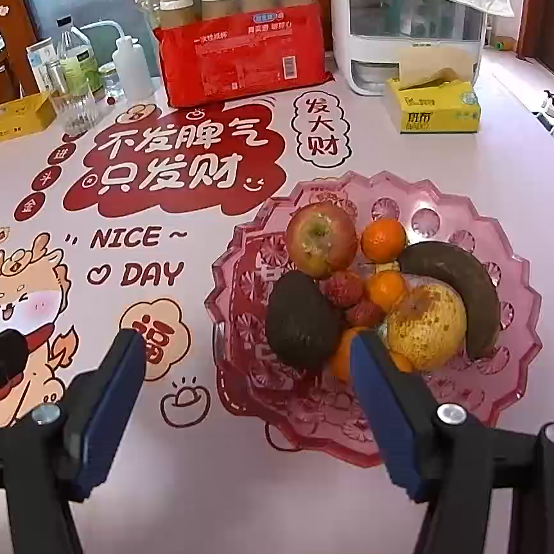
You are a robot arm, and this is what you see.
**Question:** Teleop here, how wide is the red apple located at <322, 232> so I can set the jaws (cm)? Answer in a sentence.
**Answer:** The span of the red apple located at <322, 232> from edge to edge is 6.1 cm.

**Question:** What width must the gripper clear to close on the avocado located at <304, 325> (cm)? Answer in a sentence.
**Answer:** For the avocado located at <304, 325>, the width is 5.9 cm.

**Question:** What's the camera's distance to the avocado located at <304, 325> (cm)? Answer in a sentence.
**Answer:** The depth of the avocado located at <304, 325> is 27.9 cm.

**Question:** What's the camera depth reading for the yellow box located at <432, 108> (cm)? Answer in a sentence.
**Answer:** Judging by eye, the yellow box located at <432, 108> is 49.6 cm from the camera.

